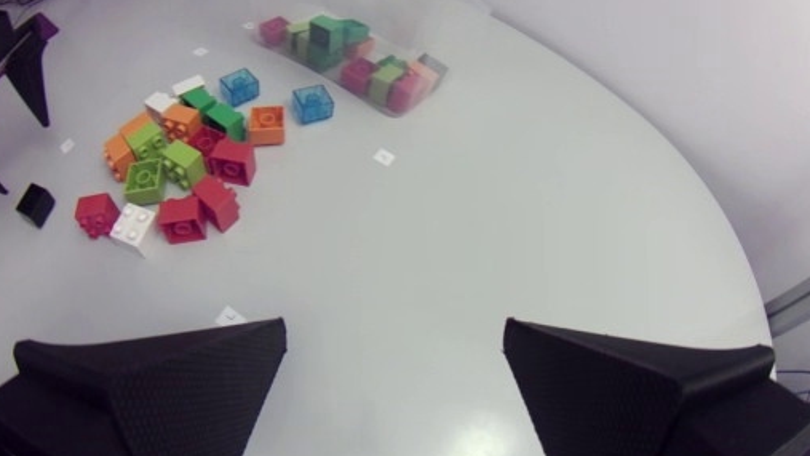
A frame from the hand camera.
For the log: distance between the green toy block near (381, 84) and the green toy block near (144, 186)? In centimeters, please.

Roughly 23.5 cm.

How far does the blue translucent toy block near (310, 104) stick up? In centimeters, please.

Roughly 2.4 cm.

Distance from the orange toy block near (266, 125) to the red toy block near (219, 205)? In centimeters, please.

Roughly 9.5 cm.

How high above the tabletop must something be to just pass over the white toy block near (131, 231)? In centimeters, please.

Roughly 2.2 cm.

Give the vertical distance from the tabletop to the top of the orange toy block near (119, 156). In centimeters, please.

Roughly 3.2 cm.

